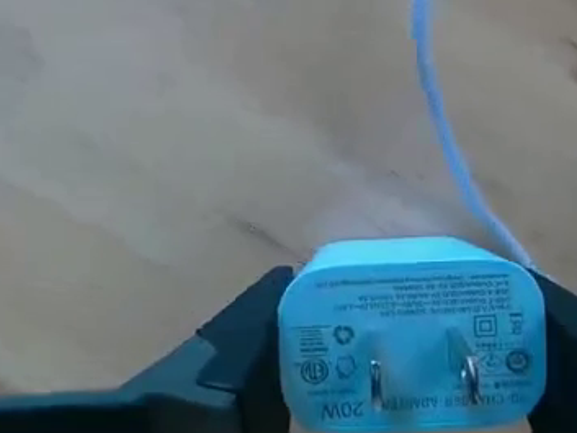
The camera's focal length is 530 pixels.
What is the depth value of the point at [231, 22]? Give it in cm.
12.8 cm, roughly.
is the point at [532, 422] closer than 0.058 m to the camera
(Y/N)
N
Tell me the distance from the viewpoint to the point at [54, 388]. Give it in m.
That's 0.139 m.
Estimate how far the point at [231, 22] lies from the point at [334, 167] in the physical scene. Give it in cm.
I get 4.2 cm.
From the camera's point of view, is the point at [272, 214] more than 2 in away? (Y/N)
Y
